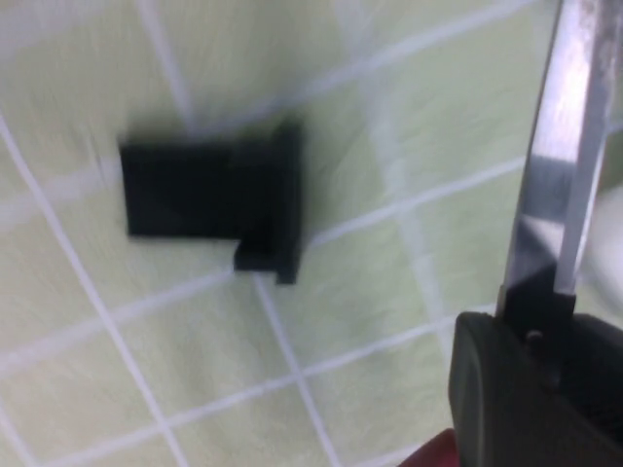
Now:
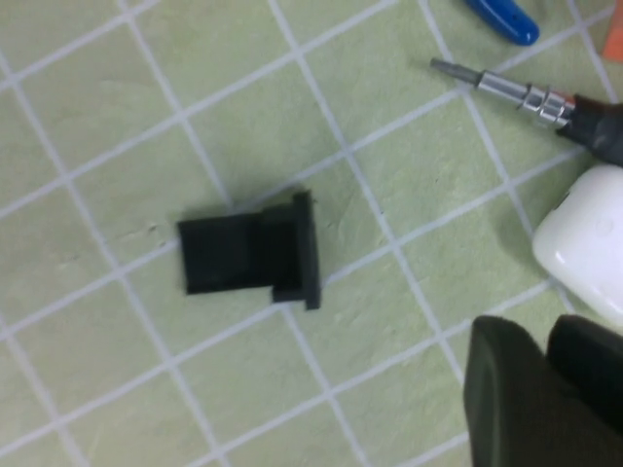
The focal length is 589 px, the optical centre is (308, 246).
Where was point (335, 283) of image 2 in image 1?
[320, 246]
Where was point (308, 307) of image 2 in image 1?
[279, 280]
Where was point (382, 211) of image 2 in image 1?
[394, 158]
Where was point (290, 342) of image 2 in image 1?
[256, 310]
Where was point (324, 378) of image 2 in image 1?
[294, 357]
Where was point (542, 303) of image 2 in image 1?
hidden
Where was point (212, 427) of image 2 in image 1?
[154, 396]
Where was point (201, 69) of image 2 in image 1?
out of view
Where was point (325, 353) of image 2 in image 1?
[298, 328]
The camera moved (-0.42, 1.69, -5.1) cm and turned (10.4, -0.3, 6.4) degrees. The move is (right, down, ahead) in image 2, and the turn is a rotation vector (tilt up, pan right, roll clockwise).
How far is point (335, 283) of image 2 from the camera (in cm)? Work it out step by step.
Match in image 1: (320, 246)
Lens distortion: small
Without the rotation = (320, 246) rotated by (-10.4, 0.3, -6.4) degrees = (329, 352)
Disparity in y = 352 - 283 = 69 px
Pixels from centre = 352 - 246 = 106 px
Depth = (focal length * move down - pixels from centre * move ahead) / disparity = (589 * 1.69 - 106 * (-5.1)) / 69 = (995.41 - (-540.6)) / 69 = 1536.01 / 69 = 22.3 cm
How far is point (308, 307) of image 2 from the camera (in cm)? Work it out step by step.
Match in image 1: (279, 280)
Lens distortion: small
Without the rotation = (279, 280) rotated by (-10.4, 0.3, -6.4) degrees = (291, 392)
Disparity in y = 392 - 307 = 85 px
Pixels from centre = 392 - 246 = 146 px
Depth = (focal length * move down - pixels from centre * move ahead) / disparity = (589 * 1.69 - 146 * (-5.1)) / 85 = (995.41 - (-744.6)) / 85 = 1740.01 / 85 = 20.5 cm
